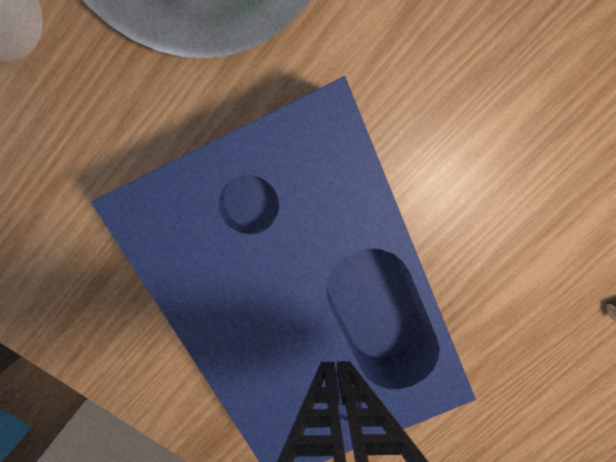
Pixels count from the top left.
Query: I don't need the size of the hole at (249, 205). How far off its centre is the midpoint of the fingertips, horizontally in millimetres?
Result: About 79 millimeters.
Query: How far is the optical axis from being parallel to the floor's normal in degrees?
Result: About 15°.
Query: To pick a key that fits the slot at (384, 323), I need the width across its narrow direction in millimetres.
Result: About 46 millimeters.
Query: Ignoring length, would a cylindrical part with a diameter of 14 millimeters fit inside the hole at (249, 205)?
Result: Yes.
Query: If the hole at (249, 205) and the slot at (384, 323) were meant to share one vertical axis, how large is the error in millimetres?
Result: About 95 millimeters.
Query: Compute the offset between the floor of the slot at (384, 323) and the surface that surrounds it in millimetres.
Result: About 30 millimeters.
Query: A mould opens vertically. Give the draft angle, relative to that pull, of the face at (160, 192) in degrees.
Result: About 90°.
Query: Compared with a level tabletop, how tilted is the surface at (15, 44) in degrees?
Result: About 80°.
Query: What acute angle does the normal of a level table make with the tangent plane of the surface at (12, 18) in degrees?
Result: About 10°.
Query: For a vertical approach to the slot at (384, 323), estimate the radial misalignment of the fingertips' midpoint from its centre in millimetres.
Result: About 30 millimeters.
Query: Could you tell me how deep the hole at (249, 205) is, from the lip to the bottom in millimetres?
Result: About 13 millimeters.
